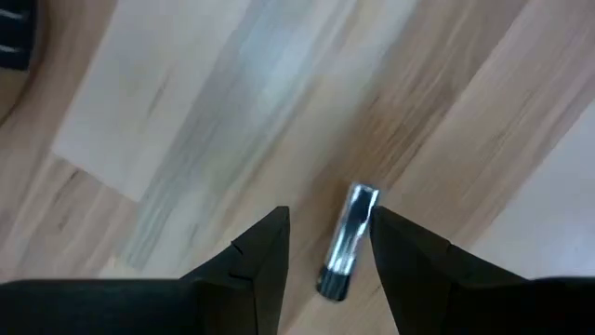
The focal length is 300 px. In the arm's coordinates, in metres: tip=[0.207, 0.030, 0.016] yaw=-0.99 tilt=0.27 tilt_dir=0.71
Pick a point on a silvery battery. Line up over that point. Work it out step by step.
Silvery battery: at (347, 239)
Spot straight below the gripper: (326, 211)
Error right in the image ≈ 0.008 m
Error up in the image ≈ -0.010 m
Image right, in the arm's axes = (cos(yaw), sin(yaw)) = (cos(-0.99), sin(-0.99)) = (0.549, -0.836)
Image up, in the arm's axes = (-sin(yaw), cos(yaw)) = (0.836, 0.549)
Move = error right × image right + error up × image up = 0.008 × (0.549, -0.836) + (-0.010) × (0.836, 0.549) = (-0.004, -0.012) m
New position = tip + move = (0.207, 0.030) + (-0.004, -0.012) = (0.203, 0.018) m
Length of the move = √((-0.004)² + (-0.012)²) = 0.013 m
Lined up already (within 0.02 m)? 0.013 < 0.02, so yes
